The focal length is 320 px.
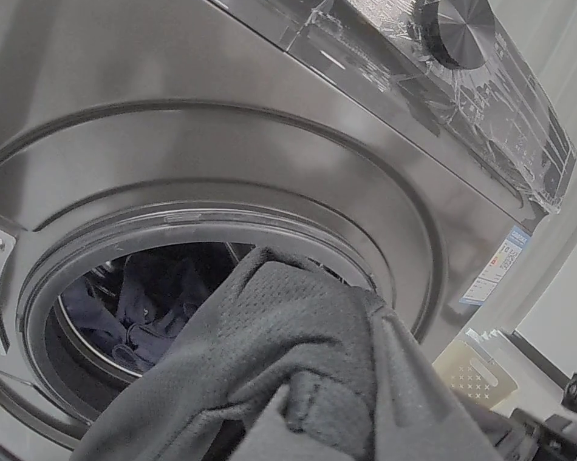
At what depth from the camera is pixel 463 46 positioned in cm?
14.5

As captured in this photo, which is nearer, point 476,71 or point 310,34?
point 310,34

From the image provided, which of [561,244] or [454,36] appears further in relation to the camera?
[561,244]

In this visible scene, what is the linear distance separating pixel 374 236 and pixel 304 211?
69 mm

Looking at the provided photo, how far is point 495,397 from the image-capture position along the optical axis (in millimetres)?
776

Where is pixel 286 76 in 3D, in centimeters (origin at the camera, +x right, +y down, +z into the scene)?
(-0.3, -8.0, 15.3)

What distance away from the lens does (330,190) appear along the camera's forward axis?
216mm

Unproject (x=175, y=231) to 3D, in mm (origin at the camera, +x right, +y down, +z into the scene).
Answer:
(-69, 2, 196)

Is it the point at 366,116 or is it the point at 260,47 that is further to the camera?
the point at 366,116

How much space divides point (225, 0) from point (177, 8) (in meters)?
0.024

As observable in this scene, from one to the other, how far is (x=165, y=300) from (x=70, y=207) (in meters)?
0.358

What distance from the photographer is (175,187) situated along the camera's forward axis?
0.614 ft

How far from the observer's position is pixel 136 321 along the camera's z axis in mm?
474

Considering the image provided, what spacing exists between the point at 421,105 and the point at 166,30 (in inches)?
6.13

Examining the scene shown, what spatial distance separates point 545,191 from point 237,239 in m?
0.311

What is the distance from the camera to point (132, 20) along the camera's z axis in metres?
0.122

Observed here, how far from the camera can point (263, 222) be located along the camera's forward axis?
0.686 feet

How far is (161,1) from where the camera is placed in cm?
11.9

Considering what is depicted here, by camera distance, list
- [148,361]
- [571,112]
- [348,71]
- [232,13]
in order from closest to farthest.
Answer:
[232,13]
[348,71]
[148,361]
[571,112]

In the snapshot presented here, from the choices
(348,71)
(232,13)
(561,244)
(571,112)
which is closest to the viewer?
(232,13)

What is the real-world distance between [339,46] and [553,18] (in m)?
1.243

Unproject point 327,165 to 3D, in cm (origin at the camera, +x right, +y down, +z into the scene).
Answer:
(2.5, -4.2, 20.2)

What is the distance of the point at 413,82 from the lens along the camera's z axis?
166 mm
